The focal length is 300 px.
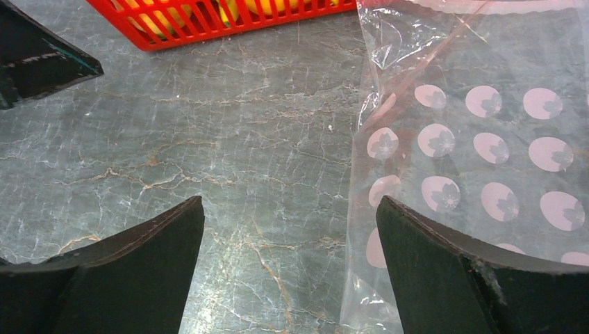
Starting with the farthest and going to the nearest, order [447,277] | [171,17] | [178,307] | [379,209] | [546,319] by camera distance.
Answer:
[171,17]
[379,209]
[178,307]
[447,277]
[546,319]

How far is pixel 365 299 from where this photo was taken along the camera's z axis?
0.175 meters

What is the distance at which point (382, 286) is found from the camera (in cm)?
17.2

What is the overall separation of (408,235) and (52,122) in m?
0.391

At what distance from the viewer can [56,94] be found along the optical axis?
34.6cm

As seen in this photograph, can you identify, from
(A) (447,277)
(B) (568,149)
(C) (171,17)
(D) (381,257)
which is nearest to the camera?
(A) (447,277)

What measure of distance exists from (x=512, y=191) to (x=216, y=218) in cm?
23.0

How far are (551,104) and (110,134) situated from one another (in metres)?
0.399

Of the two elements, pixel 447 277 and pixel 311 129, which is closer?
pixel 447 277

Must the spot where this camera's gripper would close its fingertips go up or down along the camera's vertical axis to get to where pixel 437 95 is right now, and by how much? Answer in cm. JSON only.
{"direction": "up", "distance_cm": 7.3}

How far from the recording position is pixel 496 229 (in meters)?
0.186

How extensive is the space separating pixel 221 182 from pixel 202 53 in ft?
0.523

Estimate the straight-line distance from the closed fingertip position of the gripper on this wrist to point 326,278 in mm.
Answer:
122

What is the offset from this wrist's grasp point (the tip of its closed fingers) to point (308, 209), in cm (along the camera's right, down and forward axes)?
(1.5, 1.9, 11.5)

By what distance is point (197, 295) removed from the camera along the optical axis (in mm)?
250

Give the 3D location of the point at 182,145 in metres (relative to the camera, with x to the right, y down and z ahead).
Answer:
(-0.112, -0.023, 0.303)

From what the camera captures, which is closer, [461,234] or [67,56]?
[461,234]

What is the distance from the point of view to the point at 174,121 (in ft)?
1.030

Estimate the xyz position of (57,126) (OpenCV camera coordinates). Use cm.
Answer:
(-26.1, -4.6, 33.0)

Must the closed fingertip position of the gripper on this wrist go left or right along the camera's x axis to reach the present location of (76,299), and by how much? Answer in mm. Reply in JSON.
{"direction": "left", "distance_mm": 43}

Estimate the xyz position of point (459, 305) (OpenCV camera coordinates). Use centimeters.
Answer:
(4.3, 3.5, 7.6)

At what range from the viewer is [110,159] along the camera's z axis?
1.007 ft

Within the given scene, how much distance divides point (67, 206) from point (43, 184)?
0.041m

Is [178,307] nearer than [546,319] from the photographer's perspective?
No

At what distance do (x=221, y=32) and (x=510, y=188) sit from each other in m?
0.307

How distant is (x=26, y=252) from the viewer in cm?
28.1

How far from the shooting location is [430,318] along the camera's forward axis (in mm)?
92
